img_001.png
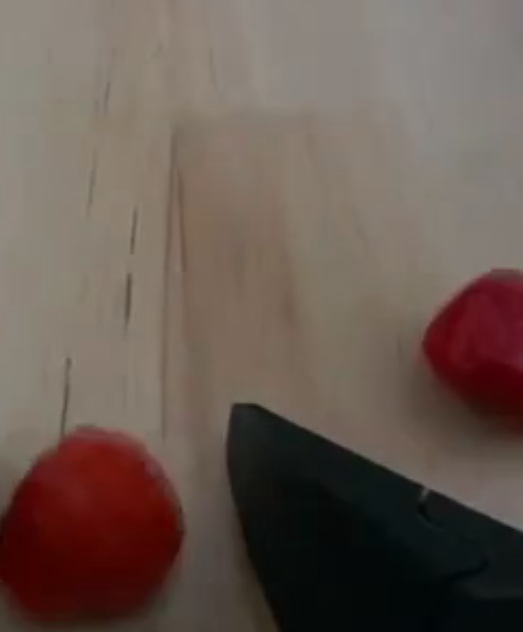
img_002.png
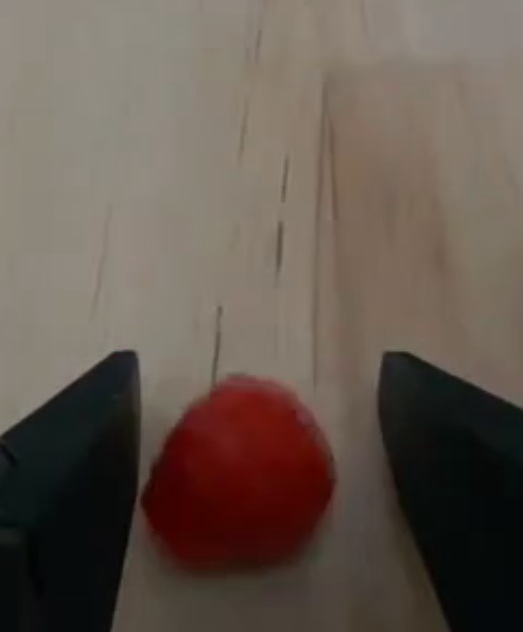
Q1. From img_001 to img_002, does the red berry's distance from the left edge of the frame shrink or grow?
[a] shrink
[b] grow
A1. b

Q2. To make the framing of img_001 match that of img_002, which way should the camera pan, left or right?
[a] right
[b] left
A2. b

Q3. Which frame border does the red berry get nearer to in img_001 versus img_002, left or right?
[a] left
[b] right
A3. a

